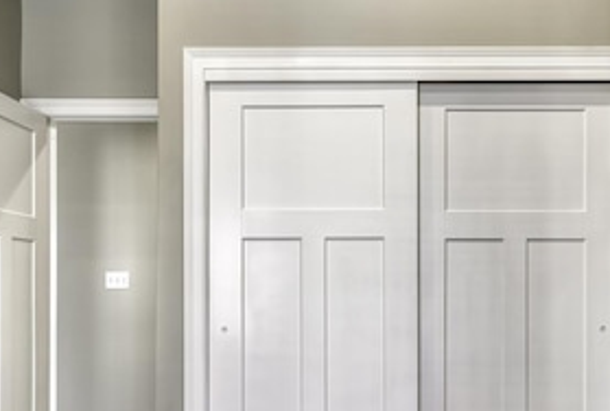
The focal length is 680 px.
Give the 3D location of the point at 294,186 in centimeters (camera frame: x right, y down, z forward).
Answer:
(-4, -6, 268)

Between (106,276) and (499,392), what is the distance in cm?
286

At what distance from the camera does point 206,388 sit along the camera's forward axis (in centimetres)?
261

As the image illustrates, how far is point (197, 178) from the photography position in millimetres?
2682

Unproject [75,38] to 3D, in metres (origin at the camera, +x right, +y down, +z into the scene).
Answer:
(-1.13, -0.81, 3.57)

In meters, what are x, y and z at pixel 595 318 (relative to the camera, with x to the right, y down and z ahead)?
(1.15, 0.44, 2.55)

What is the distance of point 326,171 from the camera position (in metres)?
2.68

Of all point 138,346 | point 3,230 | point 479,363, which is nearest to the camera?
point 479,363

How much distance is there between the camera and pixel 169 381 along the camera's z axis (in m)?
2.64

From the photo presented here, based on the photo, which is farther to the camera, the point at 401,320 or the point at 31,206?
the point at 31,206

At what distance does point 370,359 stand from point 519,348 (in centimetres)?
59

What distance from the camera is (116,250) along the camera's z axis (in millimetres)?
4541

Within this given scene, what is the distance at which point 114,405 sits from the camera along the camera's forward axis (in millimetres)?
4387

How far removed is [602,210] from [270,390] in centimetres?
148

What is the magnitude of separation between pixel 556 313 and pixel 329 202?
1.00 m

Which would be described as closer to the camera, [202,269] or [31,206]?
[202,269]

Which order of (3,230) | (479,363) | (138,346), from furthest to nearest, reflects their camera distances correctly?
(138,346) > (3,230) > (479,363)

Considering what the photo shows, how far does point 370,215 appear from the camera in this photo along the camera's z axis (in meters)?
2.63

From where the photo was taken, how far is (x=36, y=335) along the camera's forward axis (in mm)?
3307

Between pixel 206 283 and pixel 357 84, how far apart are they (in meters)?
0.98

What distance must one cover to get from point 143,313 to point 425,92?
2592mm

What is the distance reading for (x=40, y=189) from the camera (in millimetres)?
3423

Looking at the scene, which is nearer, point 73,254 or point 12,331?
point 12,331
